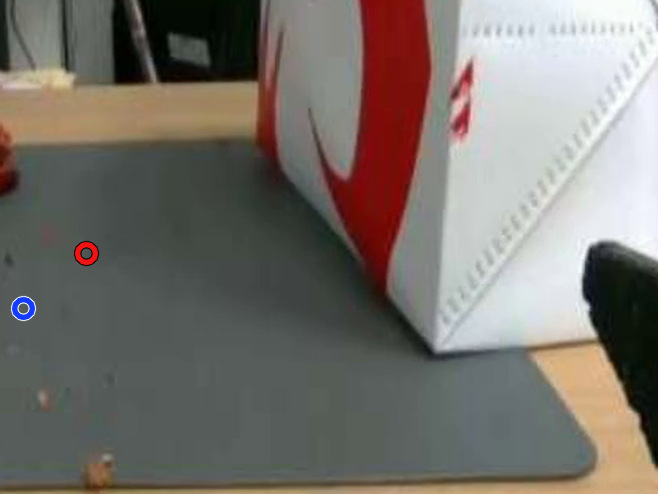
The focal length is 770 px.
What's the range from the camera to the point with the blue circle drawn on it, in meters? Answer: Approx. 0.339 meters.
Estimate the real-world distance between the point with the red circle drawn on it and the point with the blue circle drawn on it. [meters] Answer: Approx. 0.062 meters.
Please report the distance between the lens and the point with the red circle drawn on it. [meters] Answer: Approx. 0.396 meters.
